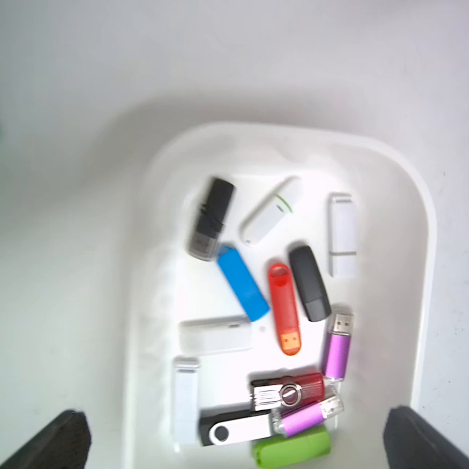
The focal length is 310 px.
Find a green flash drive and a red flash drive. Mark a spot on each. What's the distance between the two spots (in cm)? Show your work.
Green flash drive: pixel (276, 452), depth ≈ 23.9 cm
Red flash drive: pixel (279, 273), depth ≈ 23.4 cm
Gap in the image plane ≈ 12.8 cm
Depth gap = 23.9 − 23.4 = 0.5 cm
Total distance = √(gap in the image plane² + depth gap²) = √(12.8² + 0.5²) = 12.8 cm
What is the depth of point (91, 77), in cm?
21.9
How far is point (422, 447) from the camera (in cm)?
7.7
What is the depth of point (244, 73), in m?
0.224
